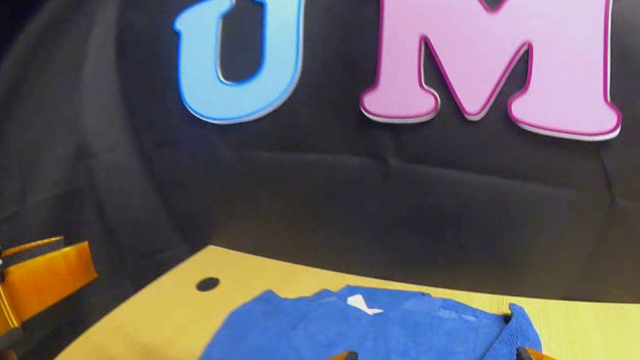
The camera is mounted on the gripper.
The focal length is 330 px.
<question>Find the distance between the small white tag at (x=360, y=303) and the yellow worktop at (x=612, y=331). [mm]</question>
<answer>416</answer>
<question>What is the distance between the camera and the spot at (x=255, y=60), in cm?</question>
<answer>51</answer>
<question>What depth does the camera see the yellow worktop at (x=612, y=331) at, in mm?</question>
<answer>281</answer>
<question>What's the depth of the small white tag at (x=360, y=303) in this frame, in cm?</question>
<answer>48</answer>
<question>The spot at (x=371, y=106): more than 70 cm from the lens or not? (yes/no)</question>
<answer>no</answer>
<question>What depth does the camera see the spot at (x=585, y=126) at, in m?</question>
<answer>0.30</answer>
